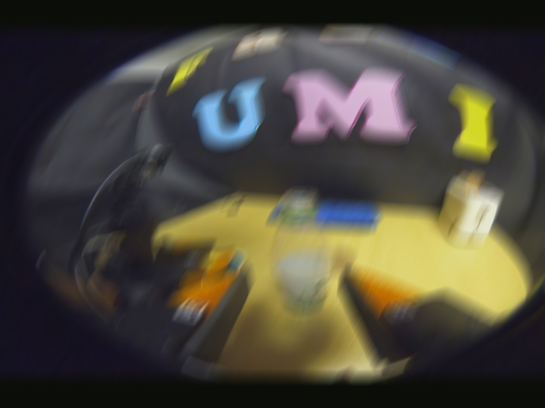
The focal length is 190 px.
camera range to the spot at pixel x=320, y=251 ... 19 cm
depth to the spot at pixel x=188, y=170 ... 87 cm
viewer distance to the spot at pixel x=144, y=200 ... 93 cm
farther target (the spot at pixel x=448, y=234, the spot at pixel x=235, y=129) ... The spot at pixel x=235, y=129
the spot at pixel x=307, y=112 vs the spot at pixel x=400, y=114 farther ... The spot at pixel x=307, y=112
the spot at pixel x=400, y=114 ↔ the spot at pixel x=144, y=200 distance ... 131 cm
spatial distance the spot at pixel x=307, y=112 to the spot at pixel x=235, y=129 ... 32 cm
